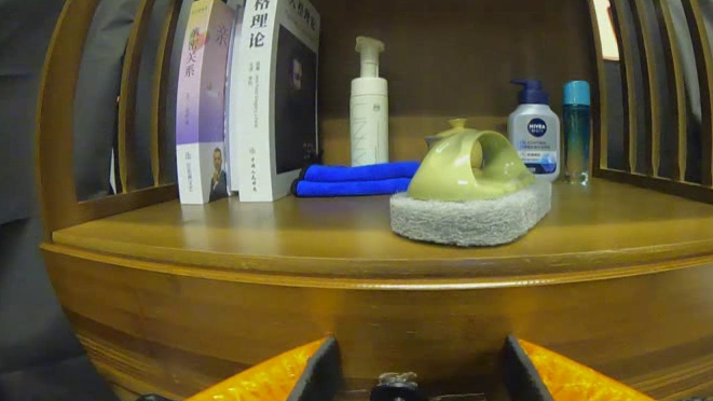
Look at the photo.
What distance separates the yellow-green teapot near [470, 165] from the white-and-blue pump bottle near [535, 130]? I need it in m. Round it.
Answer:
0.24
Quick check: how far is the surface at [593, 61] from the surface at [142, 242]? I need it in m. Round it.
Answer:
0.58
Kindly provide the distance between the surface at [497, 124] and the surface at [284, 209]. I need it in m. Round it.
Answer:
0.34
